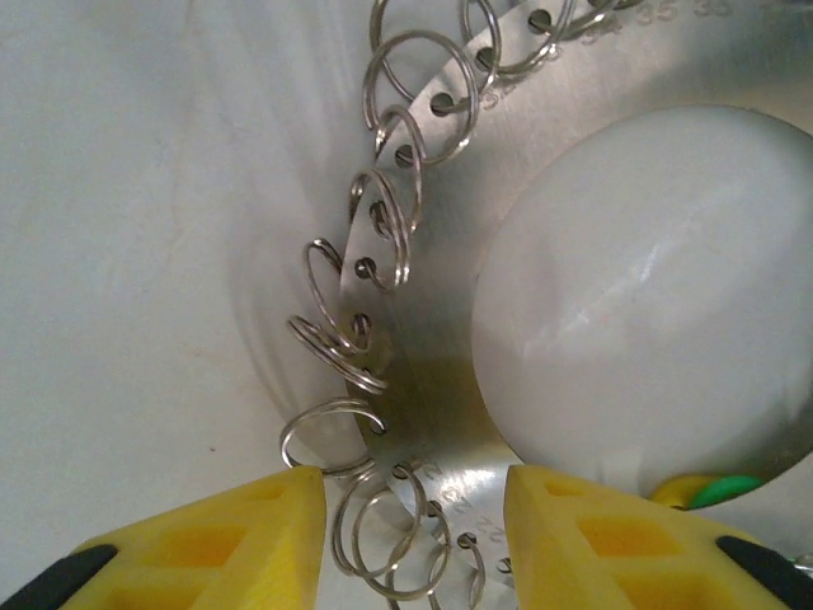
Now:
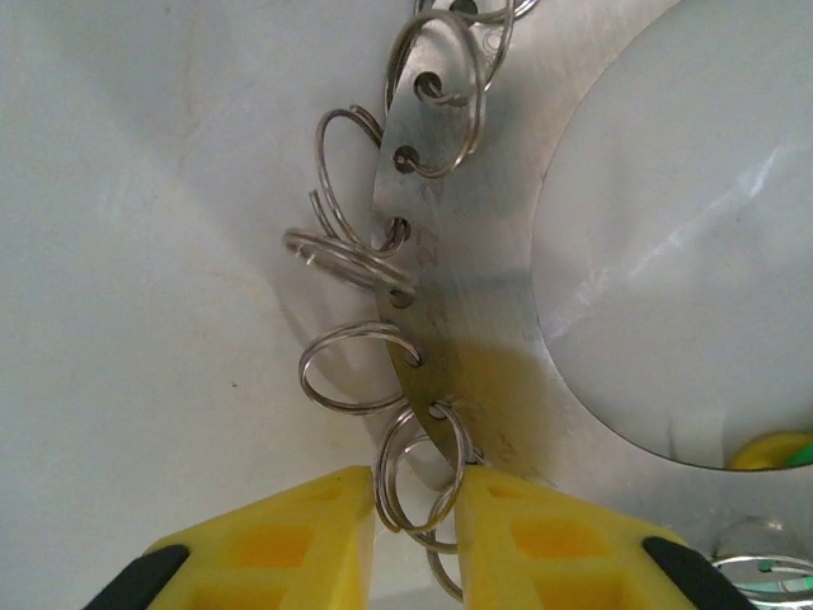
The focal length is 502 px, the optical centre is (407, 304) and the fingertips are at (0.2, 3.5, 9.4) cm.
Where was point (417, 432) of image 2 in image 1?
[378, 488]
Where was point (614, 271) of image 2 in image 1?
[535, 344]
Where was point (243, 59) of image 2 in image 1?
[223, 180]
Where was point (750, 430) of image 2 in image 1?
[660, 473]
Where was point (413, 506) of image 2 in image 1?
[375, 553]
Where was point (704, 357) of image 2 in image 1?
[617, 413]
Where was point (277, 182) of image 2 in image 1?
[252, 283]
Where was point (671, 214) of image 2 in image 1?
[579, 296]
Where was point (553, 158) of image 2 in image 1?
[483, 263]
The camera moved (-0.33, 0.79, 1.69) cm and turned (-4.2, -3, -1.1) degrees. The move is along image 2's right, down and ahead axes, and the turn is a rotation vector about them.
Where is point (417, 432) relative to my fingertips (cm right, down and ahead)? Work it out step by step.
Match in image 1: (378, 488)
Lens distortion: small
Without the rotation = (378, 488) rotated by (4.2, 3, 1.1) degrees = (402, 447)
Parallax in x = 402 - 417 = -15 px
Pixels from centre = 402 - 407 = -5 px
Depth = (focal length * move right - pixels from centre * move ahead) / parallax = (502 * (-0.33) - (-5) * 1.69) / (-15) = (-165.66 - (-8.45)) / (-15) = -157.21 / (-15) = 10.5 cm
Right of the camera = (x - centre x) * depth / focal length = (417 - 407) * 10.5 / 502 = 0.2 cm
Down from the camera = (y - centre y) * depth / focal length = (432 - 304) * 10.5 / 502 = 2.7 cm
From the fingertips = (right, down, depth) - fingertips = (0.2, 2.7, 10.5) - (0.2, 3.5, 9.4) = (0.0, -0.8, 1.1) cm
Between the fingers? maybe
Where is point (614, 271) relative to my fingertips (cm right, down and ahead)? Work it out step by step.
Match in image 1: (535, 344)
Lens distortion: small
Without the rotation = (535, 344) rotated by (4.2, 3, 1.1) degrees = (562, 310)
Parallax in x = 562 - 614 = -52 px
Pixels from centre = 562 - 407 = 155 px
Depth = (focal length * move right - pixels from centre * move ahead) / parallax = (502 * (-0.33) - 155 * 1.69) / (-52) = (-165.66 - 261.95) / (-52) = -427.61 / (-52) = 8.2 cm
Right of the camera = (x - centre x) * depth / focal length = (614 - 407) * 8.2 / 502 = 3.4 cm
Down from the camera = (y - centre y) * depth / focal length = (271 - 304) * 8.2 / 502 = -0.5 cm
From the fingertips = (right, down, depth) - fingertips = (3.4, -0.5, 8.2) - (0.2, 3.5, 9.4) = (3.2, -4.0, -1.2) cm
Between the fingers? no
